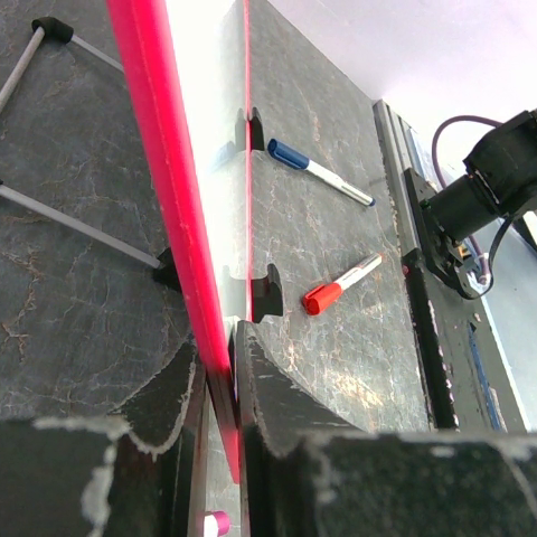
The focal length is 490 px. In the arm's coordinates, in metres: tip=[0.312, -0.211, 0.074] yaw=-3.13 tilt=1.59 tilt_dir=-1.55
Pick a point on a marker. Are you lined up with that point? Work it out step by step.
Marker: at (283, 153)
Going straight down, the gripper lands at: (122, 413)
Offset right in the image ≈ 0.108 m
Offset up in the image ≈ 0.259 m
Image right, in the arm's axes = (cos(yaw), sin(yaw)) = (cos(-3.13), sin(-3.13)) = (-1.000, -0.012)
Image up, in the arm's axes = (-sin(yaw), cos(yaw)) = (0.012, -1.000)
Move = offset right · image right + offset up · image up = 0.108 · (-1.000, -0.012) + 0.259 · (0.012, -1.000) = (-0.105, -0.260) m
Target = tip + move = (0.312, -0.211) + (-0.105, -0.260) = (0.207, -0.471) m
Distance to move = √((-0.105)² + (-0.260)²) = 0.280 m
Lined up (within 0.02 m)? 0.280 ≥ 0.02, so no
